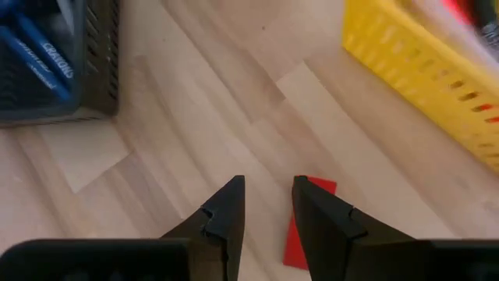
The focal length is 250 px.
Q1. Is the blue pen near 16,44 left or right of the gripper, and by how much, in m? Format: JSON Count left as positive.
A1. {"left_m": 0.160}

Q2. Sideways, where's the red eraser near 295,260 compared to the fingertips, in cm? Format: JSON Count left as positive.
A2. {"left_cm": -1.5}

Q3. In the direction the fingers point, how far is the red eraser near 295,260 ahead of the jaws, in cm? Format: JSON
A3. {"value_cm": 0.8}

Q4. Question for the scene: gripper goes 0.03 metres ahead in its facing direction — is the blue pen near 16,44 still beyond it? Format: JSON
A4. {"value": true}

